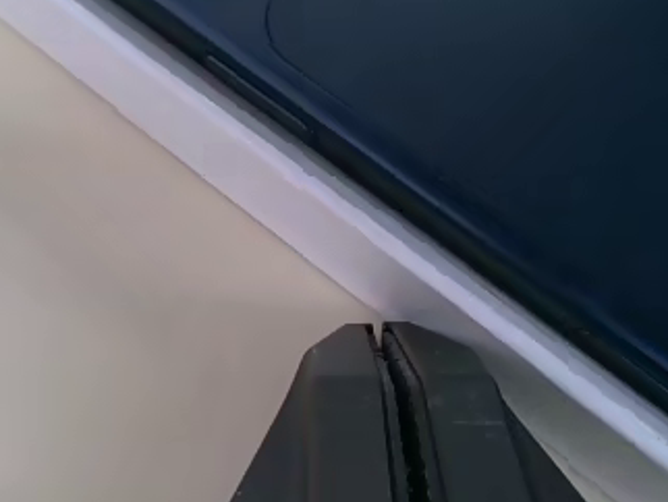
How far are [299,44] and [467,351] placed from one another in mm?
39

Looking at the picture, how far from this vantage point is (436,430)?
0.225ft

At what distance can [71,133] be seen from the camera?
0.112 metres

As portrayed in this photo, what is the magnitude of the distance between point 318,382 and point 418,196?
0.025 metres

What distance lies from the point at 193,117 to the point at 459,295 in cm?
3.7

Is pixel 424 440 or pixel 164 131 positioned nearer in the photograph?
pixel 424 440

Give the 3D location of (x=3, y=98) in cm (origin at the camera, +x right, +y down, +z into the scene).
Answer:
(-4.6, -2.1, 11.3)

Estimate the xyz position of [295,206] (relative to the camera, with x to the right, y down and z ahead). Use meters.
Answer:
(-0.004, -0.005, 0.095)

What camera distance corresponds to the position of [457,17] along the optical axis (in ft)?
0.324

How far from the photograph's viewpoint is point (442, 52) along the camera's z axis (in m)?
0.096

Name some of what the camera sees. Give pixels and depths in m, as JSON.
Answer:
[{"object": "white box", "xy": [260, 173], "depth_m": 0.095}]

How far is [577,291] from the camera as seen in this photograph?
0.280 ft

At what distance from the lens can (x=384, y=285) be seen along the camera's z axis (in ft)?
0.309

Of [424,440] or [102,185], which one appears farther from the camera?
[102,185]

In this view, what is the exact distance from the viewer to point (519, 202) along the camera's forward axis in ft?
0.293

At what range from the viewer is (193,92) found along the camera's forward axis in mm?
94
